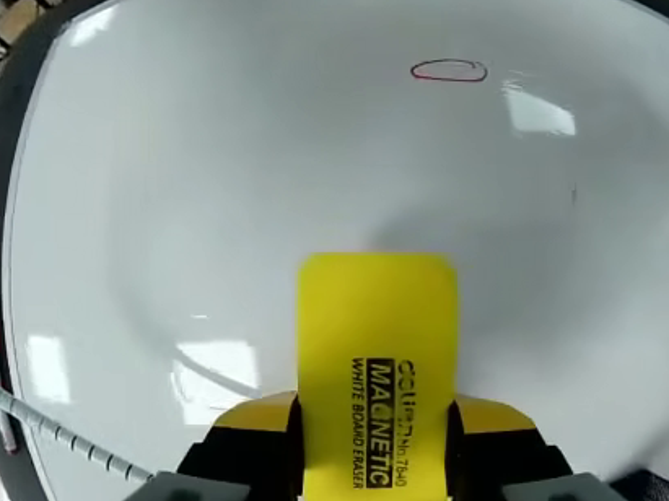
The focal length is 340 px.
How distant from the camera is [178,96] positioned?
0.20 m

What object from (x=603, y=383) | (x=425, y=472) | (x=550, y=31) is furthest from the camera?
(x=550, y=31)

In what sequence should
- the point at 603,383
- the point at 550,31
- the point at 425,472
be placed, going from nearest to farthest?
the point at 425,472, the point at 603,383, the point at 550,31

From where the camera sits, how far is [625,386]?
0.16 meters

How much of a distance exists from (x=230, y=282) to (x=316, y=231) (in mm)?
55

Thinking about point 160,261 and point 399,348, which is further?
point 160,261

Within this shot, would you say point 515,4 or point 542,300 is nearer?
point 542,300

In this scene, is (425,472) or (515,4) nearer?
(425,472)

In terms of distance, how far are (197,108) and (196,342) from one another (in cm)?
14.5

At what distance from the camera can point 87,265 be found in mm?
191

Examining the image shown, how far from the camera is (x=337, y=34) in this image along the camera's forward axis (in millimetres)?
199

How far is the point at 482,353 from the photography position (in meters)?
0.17

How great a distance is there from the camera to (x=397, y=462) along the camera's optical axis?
8.7 centimetres

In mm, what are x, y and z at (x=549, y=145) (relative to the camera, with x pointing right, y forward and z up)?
(135, 180, 68)

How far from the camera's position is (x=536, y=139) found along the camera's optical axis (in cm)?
18.1

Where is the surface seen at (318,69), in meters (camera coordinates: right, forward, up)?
(-0.013, 0.196, 0.114)

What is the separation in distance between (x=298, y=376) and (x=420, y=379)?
0.04 m

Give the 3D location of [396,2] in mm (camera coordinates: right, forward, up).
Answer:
(39, 200, 181)

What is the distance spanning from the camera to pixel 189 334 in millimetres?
181

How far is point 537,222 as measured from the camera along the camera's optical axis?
175 millimetres

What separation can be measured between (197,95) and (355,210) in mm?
133

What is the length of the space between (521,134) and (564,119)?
0.134ft

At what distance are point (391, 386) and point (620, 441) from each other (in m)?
0.22
